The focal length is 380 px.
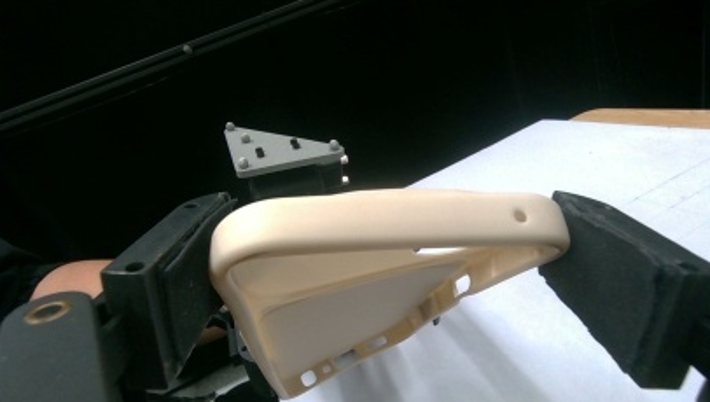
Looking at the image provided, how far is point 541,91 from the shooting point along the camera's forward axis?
1.425 meters

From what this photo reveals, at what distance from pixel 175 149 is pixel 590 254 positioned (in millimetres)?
1091

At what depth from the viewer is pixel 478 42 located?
1.293 metres

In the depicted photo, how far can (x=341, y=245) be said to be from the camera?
0.075 m

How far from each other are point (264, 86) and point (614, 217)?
3.545 feet

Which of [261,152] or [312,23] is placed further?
[312,23]

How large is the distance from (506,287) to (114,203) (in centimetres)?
104.5

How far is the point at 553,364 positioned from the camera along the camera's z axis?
22.2cm

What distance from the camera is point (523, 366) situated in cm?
22.8

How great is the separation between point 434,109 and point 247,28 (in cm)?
63.5

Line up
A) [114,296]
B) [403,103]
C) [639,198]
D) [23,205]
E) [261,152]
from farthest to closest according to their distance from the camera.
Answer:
[403,103]
[23,205]
[639,198]
[261,152]
[114,296]

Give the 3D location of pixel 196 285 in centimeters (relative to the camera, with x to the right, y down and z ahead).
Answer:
(-3.3, 1.8, 7.9)

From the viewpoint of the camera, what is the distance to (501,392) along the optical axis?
0.219 m

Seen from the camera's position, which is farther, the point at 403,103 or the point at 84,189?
the point at 403,103

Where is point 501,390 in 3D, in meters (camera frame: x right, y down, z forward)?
(0.085, 0.111, 0.219)

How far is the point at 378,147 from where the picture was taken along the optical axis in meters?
1.234

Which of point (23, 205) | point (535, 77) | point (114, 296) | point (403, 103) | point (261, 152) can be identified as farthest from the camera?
point (535, 77)

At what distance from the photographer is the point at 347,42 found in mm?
1126

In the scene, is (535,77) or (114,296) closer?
(114,296)

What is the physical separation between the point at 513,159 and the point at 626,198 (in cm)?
18.3

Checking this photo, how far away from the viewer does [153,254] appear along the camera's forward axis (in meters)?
0.070

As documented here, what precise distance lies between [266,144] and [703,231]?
315mm

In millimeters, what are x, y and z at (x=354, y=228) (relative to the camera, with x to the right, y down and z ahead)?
(0, 5, 75)
